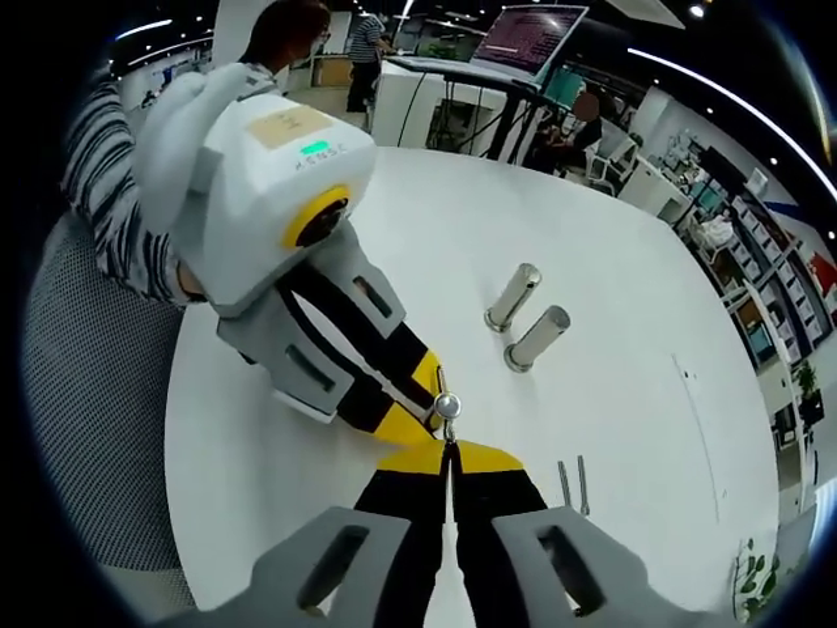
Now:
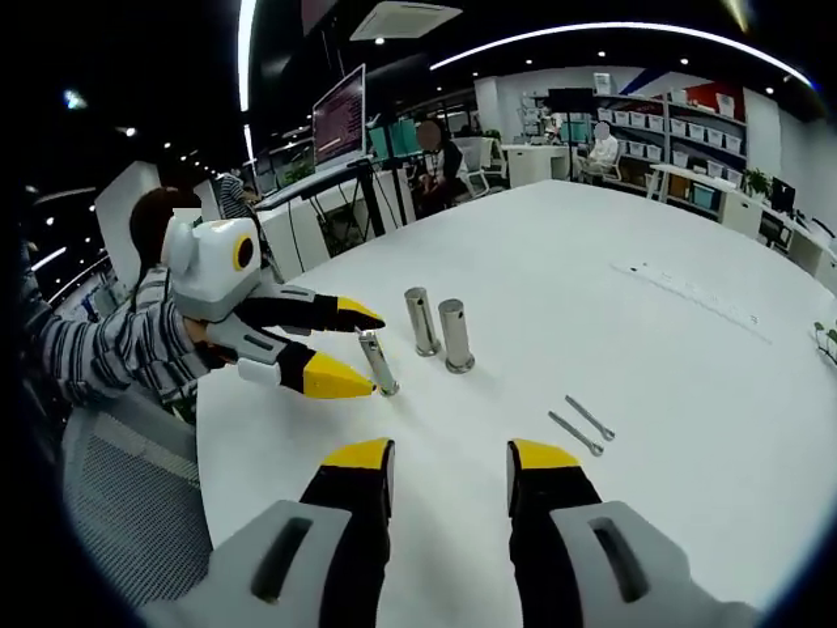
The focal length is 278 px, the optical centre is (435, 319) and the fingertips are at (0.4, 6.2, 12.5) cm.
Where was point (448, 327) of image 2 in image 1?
[538, 329]
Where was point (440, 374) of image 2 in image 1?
[496, 357]
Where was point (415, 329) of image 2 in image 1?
[502, 297]
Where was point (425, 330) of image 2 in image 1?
[511, 306]
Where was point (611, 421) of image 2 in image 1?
[592, 500]
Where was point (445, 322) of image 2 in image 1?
[540, 323]
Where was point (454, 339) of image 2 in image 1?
[532, 341]
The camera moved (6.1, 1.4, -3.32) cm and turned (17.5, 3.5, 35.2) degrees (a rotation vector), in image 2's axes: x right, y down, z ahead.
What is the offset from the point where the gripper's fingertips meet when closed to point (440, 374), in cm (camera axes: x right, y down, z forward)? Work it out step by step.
Match in image 1: (496, 357)
Lens distortion: small
With the camera's turn undone = (496, 357) rotated by (-17.5, -3.5, -35.2) degrees = (520, 402)
Parallax in x = 520 - 440 = 80 px
Pixels from centre = 520 - 435 = 85 px
Depth = (focal length · move right - pixels from centre · move ahead) / parallax = (278 · 6.1 - 85 · (-3.32)) / 80 = (1695.8 - (-282.2)) / 80 = 1978 / 80 = 24.7 cm
Right of the camera = (x - centre x) · depth / focal length = (440 - 435) · 24.7 / 278 = 0.4 cm
Down from the camera = (y - centre y) · depth / focal length = (374 - 319) · 24.7 / 278 = 4.9 cm
From the fingertips = (right, down, depth) - fingertips = (0.4, 4.9, 24.7) - (0.4, 6.2, 12.5) = (0.0, -1.3, 12.2) cm
Between the fingers? no
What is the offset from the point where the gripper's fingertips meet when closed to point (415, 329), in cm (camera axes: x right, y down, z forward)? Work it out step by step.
Match in image 1: (502, 297)
Lens distortion: small
With the camera's turn undone = (502, 297) rotated by (-17.5, -3.5, -35.2) degrees = (486, 348)
Parallax in x = 486 - 415 = 71 px
Pixels from centre = 486 - 435 = 51 px
Depth = (focal length · move right - pixels from centre · move ahead) / parallax = (278 · 6.1 - 51 · (-3.32)) / 71 = (1695.8 - (-169.32)) / 71 = 1865.12 / 71 = 26.3 cm
Right of the camera = (x - centre x) · depth / focal length = (415 - 435) · 26.3 / 278 = -1.9 cm
Down from the camera = (y - centre y) · depth / focal length = (329 - 319) · 26.3 / 278 = 0.9 cm
From the fingertips = (right, down, depth) - fingertips = (-1.9, 0.9, 26.3) - (0.4, 6.2, 12.5) = (-2.3, -5.3, 13.8) cm
Between the fingers? no
